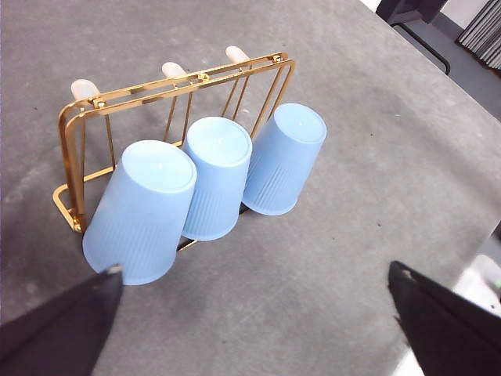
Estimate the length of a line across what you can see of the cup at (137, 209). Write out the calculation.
Physical size ≈ 6.7 cm
Endpoints: (103, 193), (181, 230)
Size in pixels = √((181 − 103)² + (230 − 193)²) = 86 px
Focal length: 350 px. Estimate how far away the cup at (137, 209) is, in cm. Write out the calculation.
Distance = focal length × physical size ÷ size in pixels = 350 × 6.7 ÷ 86 = 27.3 cm
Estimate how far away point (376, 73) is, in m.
0.748
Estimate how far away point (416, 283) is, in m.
0.102
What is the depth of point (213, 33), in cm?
63.8
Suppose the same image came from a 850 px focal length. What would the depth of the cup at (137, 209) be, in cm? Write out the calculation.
Distance = focal length × physical size ÷ size in pixels = 850 × 6.7 ÷ 86 = 66.2 cm
